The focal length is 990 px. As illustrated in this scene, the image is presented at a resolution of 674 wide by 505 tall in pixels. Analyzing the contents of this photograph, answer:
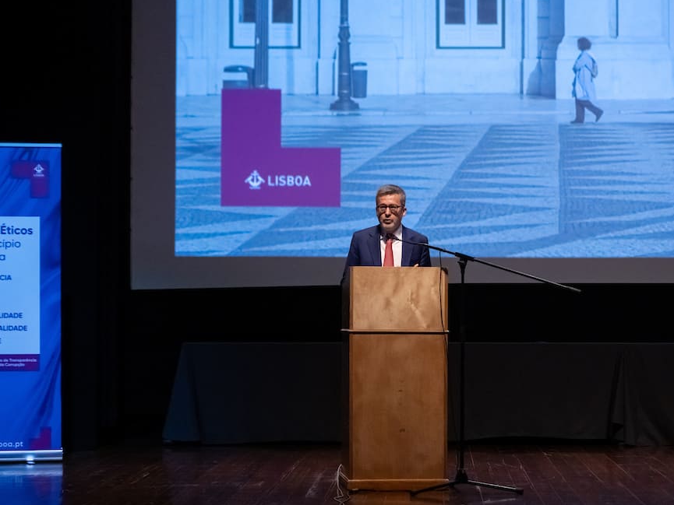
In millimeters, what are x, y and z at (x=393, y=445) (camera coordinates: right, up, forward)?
(254, -872, 4487)

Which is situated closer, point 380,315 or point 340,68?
point 380,315

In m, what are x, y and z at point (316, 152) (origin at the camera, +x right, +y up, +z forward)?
(-0.13, 0.67, 6.59)

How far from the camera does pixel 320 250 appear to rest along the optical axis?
6555 millimetres

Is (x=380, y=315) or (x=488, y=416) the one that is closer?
(x=380, y=315)

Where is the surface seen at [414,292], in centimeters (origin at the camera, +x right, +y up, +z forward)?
(35, -18, 445)

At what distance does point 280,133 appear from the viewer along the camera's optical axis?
6595mm

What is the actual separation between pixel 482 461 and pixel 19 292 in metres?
2.82

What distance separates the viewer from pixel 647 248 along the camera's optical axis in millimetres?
6372

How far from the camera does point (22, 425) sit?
5.68 meters

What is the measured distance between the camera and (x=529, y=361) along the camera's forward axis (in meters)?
6.23

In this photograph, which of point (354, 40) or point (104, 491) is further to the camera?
point (354, 40)

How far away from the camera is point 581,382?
6.23 m

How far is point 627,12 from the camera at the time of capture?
21.0 feet

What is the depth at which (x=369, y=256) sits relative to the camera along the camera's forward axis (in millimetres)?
4890

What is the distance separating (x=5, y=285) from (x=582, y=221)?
3576mm

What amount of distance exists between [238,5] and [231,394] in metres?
2.55

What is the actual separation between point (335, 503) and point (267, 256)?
8.28 feet

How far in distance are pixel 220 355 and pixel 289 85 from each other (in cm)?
183

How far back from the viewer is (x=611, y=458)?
5730 mm

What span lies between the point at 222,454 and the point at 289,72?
2516 mm
